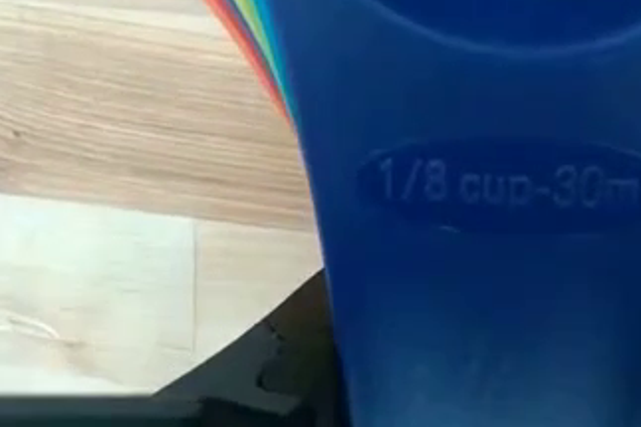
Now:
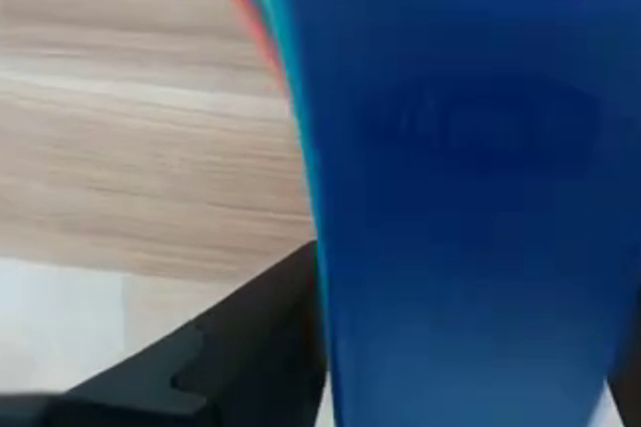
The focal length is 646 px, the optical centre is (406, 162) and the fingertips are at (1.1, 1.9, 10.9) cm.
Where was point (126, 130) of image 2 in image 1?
[197, 66]
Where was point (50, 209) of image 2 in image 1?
[119, 151]
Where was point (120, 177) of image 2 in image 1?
[190, 117]
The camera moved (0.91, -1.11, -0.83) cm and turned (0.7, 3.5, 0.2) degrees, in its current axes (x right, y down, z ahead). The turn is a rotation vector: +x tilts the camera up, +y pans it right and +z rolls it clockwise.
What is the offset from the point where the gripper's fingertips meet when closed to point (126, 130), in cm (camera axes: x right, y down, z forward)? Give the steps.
Match in image 1: (197, 66)
Lens distortion: small
With the camera's turn undone = (197, 66) rotated by (-0.7, -3.5, -0.2) degrees = (153, 73)
Disparity in y = 73 - 130 = -57 px
Pixels from centre = 73 - 162 = -89 px
Depth = (focal length * move down - pixels from centre * move ahead) / disparity = (646 * (-1.11) - (-89) * (-0.83)) / (-57) = (-717.06 - 73.87) / (-57) = -790.93 / (-57) = 13.9 cm
Right of the camera = (x - centre x) * depth / focal length = (126 - 406) * 13.9 / 646 = -6.0 cm
Down from the camera = (y - centre y) * depth / focal length = (130 - 162) * 13.9 / 646 = -0.7 cm
Offset = (right, down, depth) - fingertips = (-6.0, -0.7, 13.9) - (1.1, 1.9, 10.9) = (-7.1, -2.6, 3.0) cm
Between the fingers? no
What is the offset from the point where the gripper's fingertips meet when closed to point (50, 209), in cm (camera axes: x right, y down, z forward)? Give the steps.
Match in image 1: (119, 151)
Lens distortion: small
With the camera's turn undone = (119, 151) rotated by (-0.7, -3.5, -0.2) degrees = (70, 160)
Disparity in y = 160 - 209 = -49 px
Pixels from centre = 160 - 162 = -2 px
Depth = (focal length * move down - pixels from centre * move ahead) / disparity = (646 * (-1.11) - (-2) * (-0.83)) / (-49) = (-717.06 - 1.66) / (-49) = -718.72 / (-49) = 14.7 cm
Right of the camera = (x - centre x) * depth / focal length = (50 - 406) * 14.7 / 646 = -8.1 cm
Down from the camera = (y - centre y) * depth / focal length = (209 - 162) * 14.7 / 646 = 1.1 cm
Offset = (right, down, depth) - fingertips = (-8.1, 1.1, 14.7) - (1.1, 1.9, 10.9) = (-9.2, -0.8, 3.8) cm
Between the fingers? no
